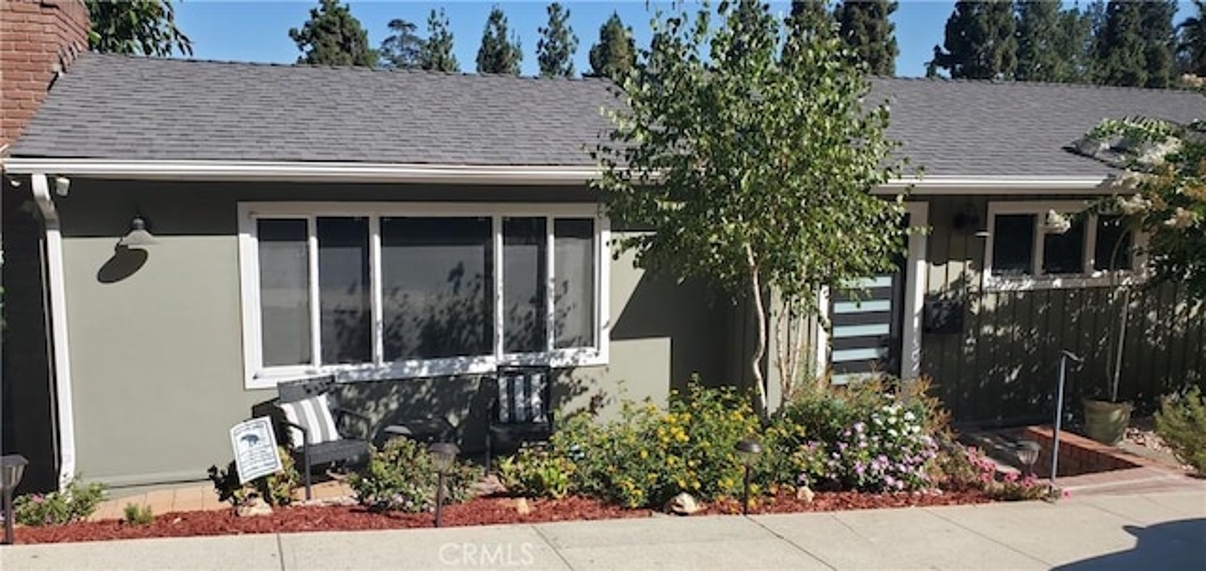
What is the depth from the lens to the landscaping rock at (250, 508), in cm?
535.5
